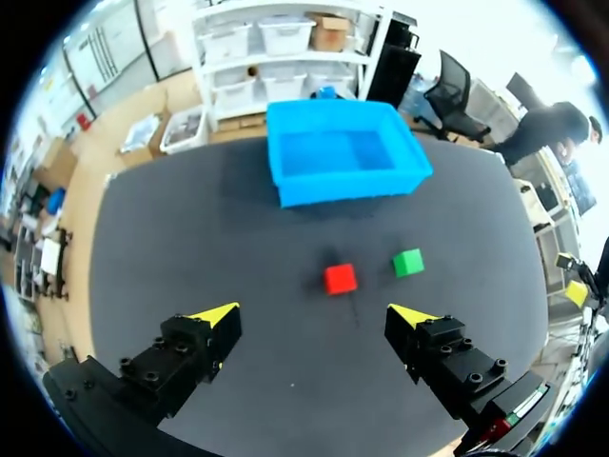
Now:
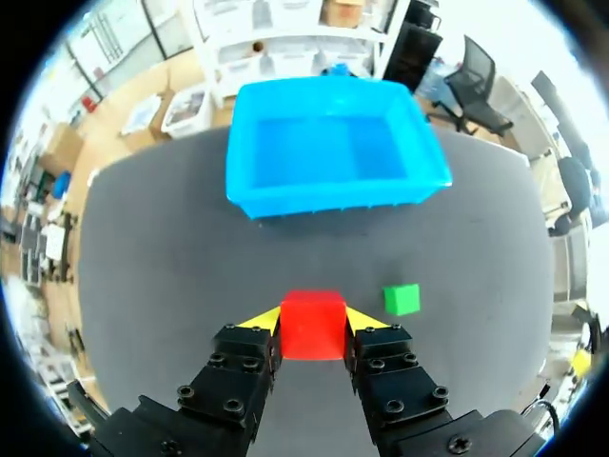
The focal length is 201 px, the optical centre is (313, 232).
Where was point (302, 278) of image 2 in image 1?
[327, 251]
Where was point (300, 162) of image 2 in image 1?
[316, 165]
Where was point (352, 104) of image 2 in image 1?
[352, 120]
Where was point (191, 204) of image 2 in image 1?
[224, 198]
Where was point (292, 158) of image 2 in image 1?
[309, 162]
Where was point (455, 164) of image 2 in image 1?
[436, 163]
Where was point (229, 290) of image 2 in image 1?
[265, 267]
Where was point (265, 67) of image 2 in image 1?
[257, 90]
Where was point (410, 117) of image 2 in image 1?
[397, 128]
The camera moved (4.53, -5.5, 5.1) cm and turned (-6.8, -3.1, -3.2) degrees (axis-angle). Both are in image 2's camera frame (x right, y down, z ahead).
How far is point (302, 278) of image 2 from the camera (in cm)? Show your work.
Same point in image 1: (327, 251)
Lens distortion: small
With the camera's turn undone = (327, 251) rotated by (6.8, 3.1, 3.2) degrees = (337, 228)
Shift in y = 228 - 278 = -50 px
Pixels from centre = 228 - 232 = -4 px
Depth = (focal length × move down - pixels from centre × move ahead) / shift = (201 × (-5.5) - (-4) × 5.1) / (-50) = (-1105.5 - (-20.4)) / (-50) = -1085.1 / (-50) = 21.7 cm
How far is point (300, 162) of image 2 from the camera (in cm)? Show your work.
Same point in image 1: (316, 165)
Lens distortion: small
With the camera's turn undone = (316, 165) rotated by (6.8, 3.1, 3.2) degrees = (332, 138)
Shift in x = 332 - 300 = 32 px
Pixels from centre = 332 - 313 = 19 px
Depth = (focal length × move right - pixels from centre × move ahead) / shift = (201 × 4.53 - 19 × 5.1) / 32 = (910.53 - 96.9) / 32 = 813.63 / 32 = 25.4 cm
